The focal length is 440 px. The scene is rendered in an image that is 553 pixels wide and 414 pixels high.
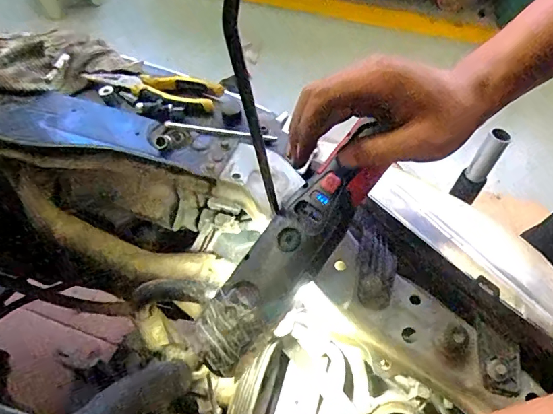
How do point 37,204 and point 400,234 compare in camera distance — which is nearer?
point 400,234

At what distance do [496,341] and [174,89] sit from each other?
1.558 ft

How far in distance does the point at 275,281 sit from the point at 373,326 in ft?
0.31

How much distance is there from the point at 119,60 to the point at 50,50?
8.8 cm

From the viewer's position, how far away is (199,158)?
507 millimetres

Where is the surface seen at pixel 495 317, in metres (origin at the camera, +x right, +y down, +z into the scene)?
(0.188, 0.095, 0.367)

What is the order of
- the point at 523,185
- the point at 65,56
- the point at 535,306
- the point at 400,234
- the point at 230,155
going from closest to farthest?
the point at 535,306
the point at 400,234
the point at 230,155
the point at 65,56
the point at 523,185

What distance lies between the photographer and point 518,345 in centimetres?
35.4

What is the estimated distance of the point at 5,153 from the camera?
20.19 inches

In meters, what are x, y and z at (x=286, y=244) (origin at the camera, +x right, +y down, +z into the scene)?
(0.010, 0.033, 0.392)

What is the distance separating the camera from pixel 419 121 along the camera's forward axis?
314mm

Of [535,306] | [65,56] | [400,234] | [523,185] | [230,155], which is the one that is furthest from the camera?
[523,185]

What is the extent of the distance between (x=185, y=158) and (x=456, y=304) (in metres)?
0.32

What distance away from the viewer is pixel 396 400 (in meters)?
0.50

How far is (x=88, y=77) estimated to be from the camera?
0.61 meters

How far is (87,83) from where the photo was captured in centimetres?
60.2

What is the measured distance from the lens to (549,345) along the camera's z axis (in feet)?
1.13

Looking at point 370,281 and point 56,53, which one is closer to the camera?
point 370,281

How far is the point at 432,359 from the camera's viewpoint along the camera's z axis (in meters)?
0.37

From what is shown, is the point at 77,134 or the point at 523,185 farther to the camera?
the point at 523,185

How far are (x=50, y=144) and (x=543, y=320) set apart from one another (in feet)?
1.71

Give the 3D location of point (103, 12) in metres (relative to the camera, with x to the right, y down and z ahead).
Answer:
(-0.722, -0.818, 1.902)

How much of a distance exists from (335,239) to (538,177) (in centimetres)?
53.1
